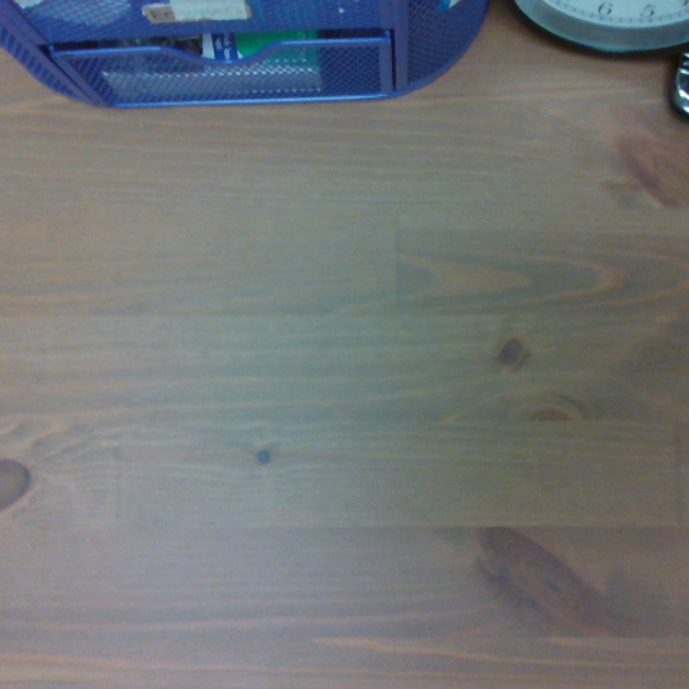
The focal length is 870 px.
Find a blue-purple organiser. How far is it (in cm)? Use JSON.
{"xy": [116, 53], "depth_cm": 39.7}
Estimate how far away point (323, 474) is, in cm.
41.5
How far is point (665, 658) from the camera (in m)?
0.395
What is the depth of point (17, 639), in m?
0.411
